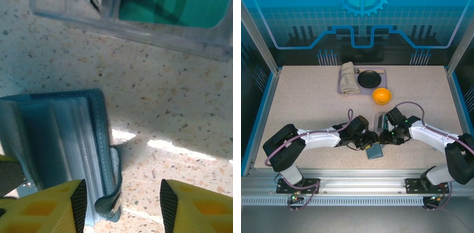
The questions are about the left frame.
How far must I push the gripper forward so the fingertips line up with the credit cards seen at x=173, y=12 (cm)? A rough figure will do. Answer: approx. 3 centimetres
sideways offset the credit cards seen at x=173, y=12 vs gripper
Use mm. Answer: 23 millimetres right
